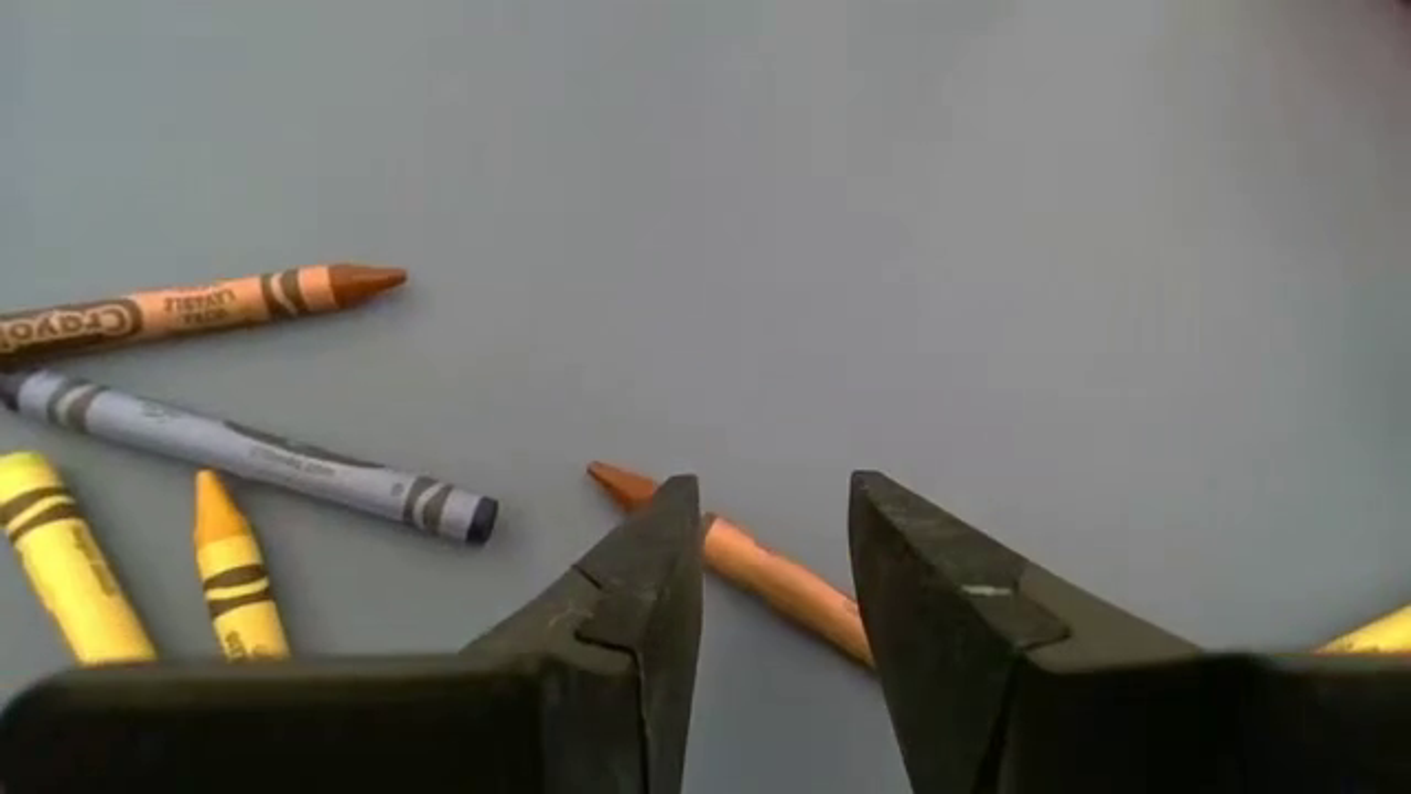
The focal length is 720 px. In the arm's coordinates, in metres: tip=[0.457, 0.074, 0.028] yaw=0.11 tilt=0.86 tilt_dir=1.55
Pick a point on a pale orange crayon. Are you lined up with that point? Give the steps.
Pale orange crayon: at (737, 563)
Where the gripper would land if lowered vertically: (744, 560)
Offset right in the image ≈ -0.001 m
Offset up in the image ≈ 0.000 m
Image right, in the arm's axes = (cos(yaw), sin(yaw)) = (cos(0.11), sin(0.11)) = (0.994, 0.110)
Image up, in the arm's axes = (-sin(yaw), cos(yaw)) = (-0.110, 0.994)
Move = offset right × image right + offset up × image up = -0.001 × (0.994, 0.110) + 0.000 × (-0.110, 0.994) = (-0.001, 0.000) m
New position = tip + move = (0.457, 0.074) + (-0.001, 0.000) = (0.456, 0.074) m
Length of the move = √((-0.001)² + 0.000²) = 0.001 m
Lined up (within 0.02 m)? 0.001 < 0.02, so yes
